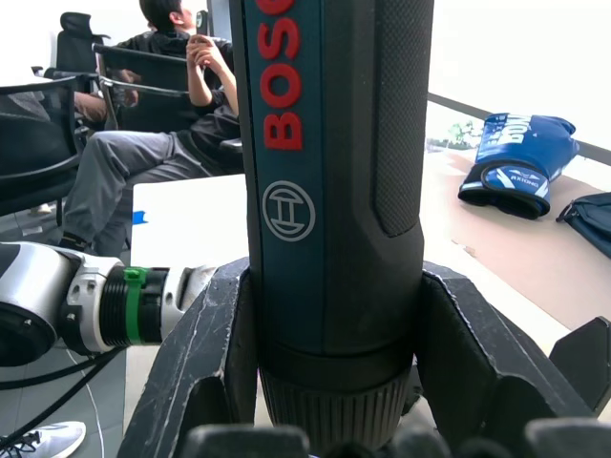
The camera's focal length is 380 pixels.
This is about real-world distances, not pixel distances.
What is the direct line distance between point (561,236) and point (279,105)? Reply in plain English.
The Euclidean distance from point (561,236) to point (279,105) measures 0.580 m.
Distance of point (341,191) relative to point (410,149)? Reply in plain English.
Point (341,191) lies at a distance from point (410,149) of about 0.015 m.
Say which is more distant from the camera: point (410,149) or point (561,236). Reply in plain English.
Of the pair point (410,149) and point (561,236), the one farther out is point (561,236).
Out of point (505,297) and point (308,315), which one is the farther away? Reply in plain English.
Seen from the camera, of point (505,297) and point (308,315) the further one is point (505,297).
